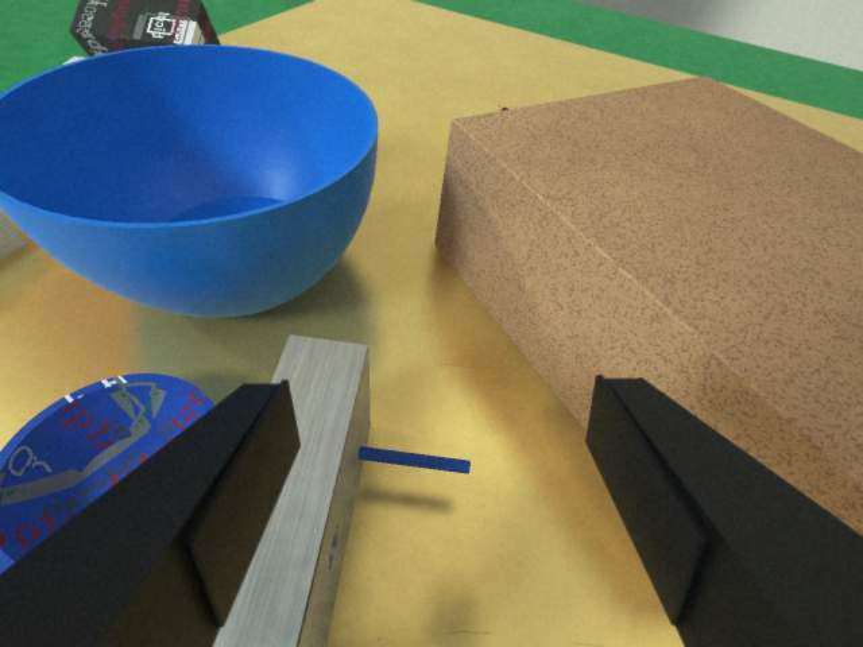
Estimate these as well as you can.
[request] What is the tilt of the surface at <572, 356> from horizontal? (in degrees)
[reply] approximately 90 deg
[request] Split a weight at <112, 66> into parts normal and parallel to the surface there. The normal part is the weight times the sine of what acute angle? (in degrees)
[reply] approximately 1 deg
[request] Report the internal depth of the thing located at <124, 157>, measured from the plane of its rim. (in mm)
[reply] approximately 87 millimetres
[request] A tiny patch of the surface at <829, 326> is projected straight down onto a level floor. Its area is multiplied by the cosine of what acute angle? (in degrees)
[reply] approximately 0 deg
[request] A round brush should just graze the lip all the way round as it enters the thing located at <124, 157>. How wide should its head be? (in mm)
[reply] approximately 174 millimetres
